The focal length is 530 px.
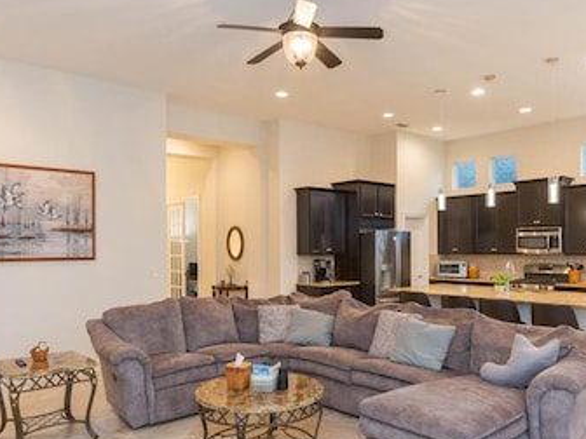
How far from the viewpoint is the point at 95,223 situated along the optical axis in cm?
610

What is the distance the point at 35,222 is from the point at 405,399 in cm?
441

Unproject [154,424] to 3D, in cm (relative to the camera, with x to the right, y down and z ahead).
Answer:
(-110, 164, 416)

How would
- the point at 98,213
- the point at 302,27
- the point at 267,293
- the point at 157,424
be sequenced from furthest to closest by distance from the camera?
1. the point at 267,293
2. the point at 98,213
3. the point at 157,424
4. the point at 302,27

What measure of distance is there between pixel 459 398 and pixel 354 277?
5034mm

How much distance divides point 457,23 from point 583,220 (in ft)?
14.2

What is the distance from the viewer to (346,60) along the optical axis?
17.9 feet

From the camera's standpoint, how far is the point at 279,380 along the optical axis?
3.50 m

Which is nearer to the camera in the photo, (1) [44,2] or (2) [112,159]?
(1) [44,2]

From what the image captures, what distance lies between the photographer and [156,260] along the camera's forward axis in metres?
6.57

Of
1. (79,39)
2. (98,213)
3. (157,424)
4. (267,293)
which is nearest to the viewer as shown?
(157,424)

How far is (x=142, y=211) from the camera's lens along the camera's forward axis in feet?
21.3

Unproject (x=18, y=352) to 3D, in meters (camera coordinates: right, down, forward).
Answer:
(-2.85, 1.40, 5.52)

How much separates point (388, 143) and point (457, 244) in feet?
6.94

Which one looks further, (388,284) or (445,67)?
(388,284)

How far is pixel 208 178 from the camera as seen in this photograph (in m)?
9.25

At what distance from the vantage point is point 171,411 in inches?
167

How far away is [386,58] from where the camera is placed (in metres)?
5.41

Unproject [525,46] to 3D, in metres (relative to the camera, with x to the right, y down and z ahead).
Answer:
(2.24, -1.66, 5.08)

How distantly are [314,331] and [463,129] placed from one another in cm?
513

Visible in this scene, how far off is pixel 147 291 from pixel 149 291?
2 centimetres

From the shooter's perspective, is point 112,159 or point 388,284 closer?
point 112,159

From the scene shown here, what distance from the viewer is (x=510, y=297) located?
5.46 metres
